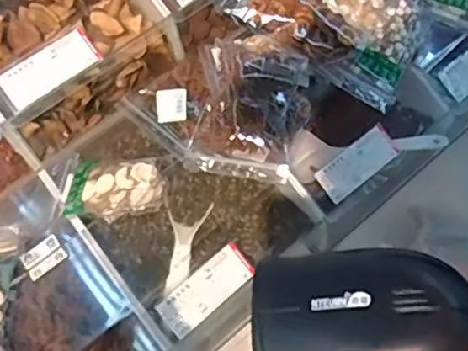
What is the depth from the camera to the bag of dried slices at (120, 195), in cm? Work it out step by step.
Opposite edges: (62, 193), (166, 184)
True span parallel to the image plane ≈ 10.5 cm
Apparent span = √((166 - 62)² + (193 - 184)²) = 104 px
Focal length ≈ 610 px
Distance from the camera = focal length × true span / apparent span = 610 × 10.5 / 104 = 61.6 cm
